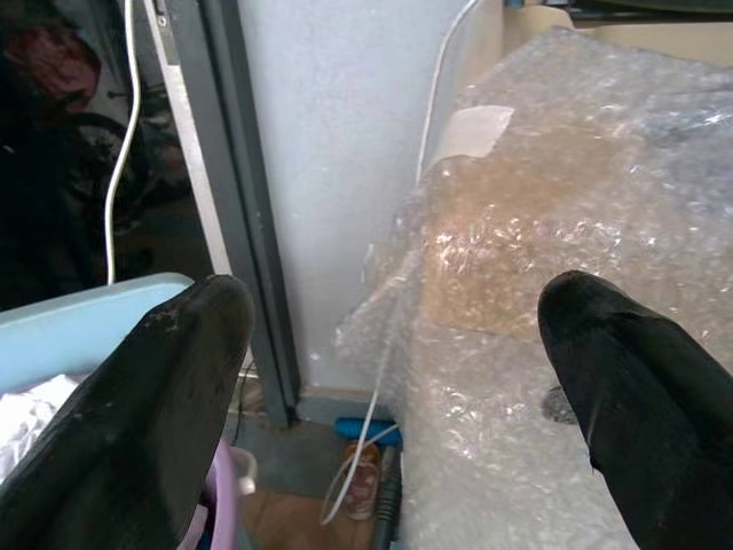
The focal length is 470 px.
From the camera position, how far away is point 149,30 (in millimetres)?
743

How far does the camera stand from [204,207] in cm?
86.3

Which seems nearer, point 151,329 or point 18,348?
point 151,329

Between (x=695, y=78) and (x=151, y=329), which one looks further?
(x=695, y=78)

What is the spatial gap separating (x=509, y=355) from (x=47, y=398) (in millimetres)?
430

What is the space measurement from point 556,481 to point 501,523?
0.05 metres

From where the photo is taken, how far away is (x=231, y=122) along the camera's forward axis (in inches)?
28.32

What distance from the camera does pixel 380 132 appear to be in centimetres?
72.9

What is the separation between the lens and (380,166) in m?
0.75

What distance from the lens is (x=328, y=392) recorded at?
993mm

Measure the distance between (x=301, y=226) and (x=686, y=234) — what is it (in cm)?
72.3

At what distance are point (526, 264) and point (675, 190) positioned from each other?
5.8 cm

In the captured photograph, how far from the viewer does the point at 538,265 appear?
175 mm

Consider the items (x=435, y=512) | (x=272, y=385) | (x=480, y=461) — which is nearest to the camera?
(x=480, y=461)

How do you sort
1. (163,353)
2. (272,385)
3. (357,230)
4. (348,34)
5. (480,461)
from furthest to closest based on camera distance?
(272,385) → (357,230) → (348,34) → (480,461) → (163,353)

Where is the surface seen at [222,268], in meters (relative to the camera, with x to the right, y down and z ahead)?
(-0.296, -0.013, 0.928)

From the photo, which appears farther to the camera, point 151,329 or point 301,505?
point 301,505

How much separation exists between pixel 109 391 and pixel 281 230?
0.81 meters

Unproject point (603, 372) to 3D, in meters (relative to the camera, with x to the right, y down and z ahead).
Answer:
(0.039, 0.016, 0.077)

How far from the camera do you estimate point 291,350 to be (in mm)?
951

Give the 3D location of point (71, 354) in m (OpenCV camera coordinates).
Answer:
(-0.292, 0.077, 0.449)

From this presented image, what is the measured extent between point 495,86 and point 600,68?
0.157 feet

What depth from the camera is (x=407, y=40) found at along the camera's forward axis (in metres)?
0.65
